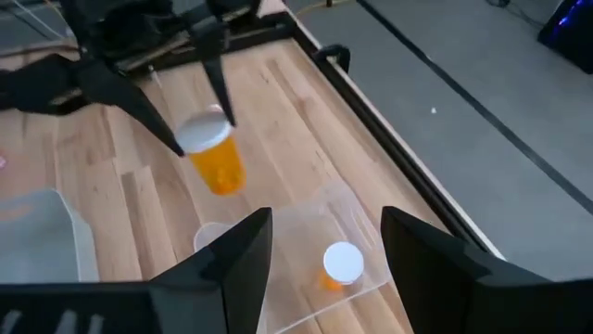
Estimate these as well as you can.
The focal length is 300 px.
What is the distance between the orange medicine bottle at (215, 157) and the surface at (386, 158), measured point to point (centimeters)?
33.9
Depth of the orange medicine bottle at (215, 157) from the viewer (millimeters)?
246
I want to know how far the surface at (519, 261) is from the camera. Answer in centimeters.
134.7
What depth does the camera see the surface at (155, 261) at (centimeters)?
39.2
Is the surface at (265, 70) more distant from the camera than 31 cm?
yes
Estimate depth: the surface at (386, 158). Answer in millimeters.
510
